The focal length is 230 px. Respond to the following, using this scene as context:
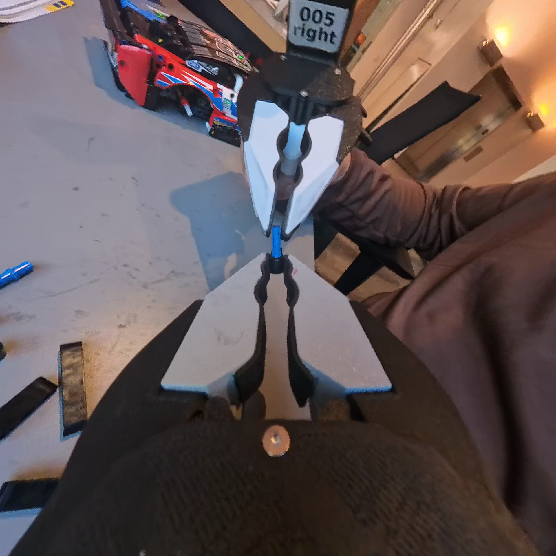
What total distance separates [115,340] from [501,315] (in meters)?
0.301

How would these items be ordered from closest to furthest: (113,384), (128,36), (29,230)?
1. (113,384)
2. (29,230)
3. (128,36)

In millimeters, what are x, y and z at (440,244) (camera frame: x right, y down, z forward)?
(255, -53, 365)

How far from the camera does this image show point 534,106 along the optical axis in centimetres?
402.4

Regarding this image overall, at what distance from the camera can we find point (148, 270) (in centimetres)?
15.7

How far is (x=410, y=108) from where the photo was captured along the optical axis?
113.0 centimetres

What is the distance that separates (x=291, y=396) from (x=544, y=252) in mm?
269

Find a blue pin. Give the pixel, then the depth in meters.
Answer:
[16, 270], 0.114 meters

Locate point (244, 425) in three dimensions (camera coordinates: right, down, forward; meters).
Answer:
(-0.008, 0.033, 0.052)

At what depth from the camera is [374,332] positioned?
8.1 cm

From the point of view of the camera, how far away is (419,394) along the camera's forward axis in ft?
0.204

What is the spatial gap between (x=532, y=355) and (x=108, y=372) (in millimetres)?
290

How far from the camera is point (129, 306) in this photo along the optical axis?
14.0 cm

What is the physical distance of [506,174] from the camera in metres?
3.848

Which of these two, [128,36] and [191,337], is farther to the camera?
[128,36]

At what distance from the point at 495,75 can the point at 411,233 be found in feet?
21.759

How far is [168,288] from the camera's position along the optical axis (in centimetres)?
15.9

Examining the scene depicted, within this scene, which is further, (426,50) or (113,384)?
(426,50)
